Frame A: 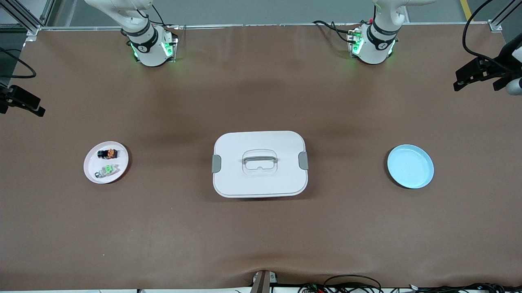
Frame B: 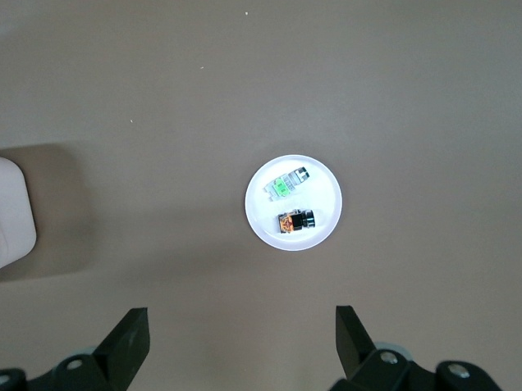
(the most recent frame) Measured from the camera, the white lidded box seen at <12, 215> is 55 cm away.
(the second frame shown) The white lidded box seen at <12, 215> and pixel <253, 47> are 53 cm apart.
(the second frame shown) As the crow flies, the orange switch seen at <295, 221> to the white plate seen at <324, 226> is 7 cm.
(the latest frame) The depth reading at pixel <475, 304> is 64 cm.
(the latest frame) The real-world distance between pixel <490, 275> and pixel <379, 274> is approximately 23 cm.
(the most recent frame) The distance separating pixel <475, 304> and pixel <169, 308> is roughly 63 cm.
